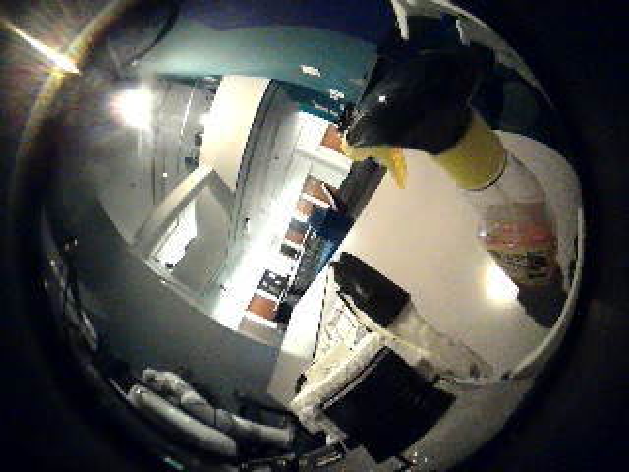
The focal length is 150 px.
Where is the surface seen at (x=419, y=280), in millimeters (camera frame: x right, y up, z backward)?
(204, -91, -242)

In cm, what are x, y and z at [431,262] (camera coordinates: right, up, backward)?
(22.1, -5.6, -23.1)

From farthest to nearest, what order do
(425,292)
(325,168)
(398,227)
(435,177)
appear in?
(325,168) > (398,227) > (435,177) > (425,292)

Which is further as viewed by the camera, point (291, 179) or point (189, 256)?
point (291, 179)

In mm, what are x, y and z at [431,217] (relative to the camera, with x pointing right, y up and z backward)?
(257, 33, -272)

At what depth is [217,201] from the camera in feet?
10.995

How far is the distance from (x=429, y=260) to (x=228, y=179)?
3.885 m

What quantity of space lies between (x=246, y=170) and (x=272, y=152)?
1.098m

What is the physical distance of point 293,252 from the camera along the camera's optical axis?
614.4cm

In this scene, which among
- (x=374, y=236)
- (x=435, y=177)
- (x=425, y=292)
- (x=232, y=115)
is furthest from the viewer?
(x=232, y=115)

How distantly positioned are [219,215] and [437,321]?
427.4cm

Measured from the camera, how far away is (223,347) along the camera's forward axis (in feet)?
5.110

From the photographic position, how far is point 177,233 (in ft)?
12.754

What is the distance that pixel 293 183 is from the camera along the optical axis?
5618 millimetres

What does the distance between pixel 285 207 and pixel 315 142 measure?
2.734 metres

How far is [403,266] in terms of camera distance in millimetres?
305

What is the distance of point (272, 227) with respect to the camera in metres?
6.067

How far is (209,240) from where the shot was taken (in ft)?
12.594

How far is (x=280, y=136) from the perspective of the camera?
386.0 cm

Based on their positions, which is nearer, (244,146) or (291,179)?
(244,146)

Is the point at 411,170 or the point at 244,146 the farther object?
the point at 244,146

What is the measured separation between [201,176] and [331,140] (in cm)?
440.0

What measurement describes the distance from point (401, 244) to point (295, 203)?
18.517 ft
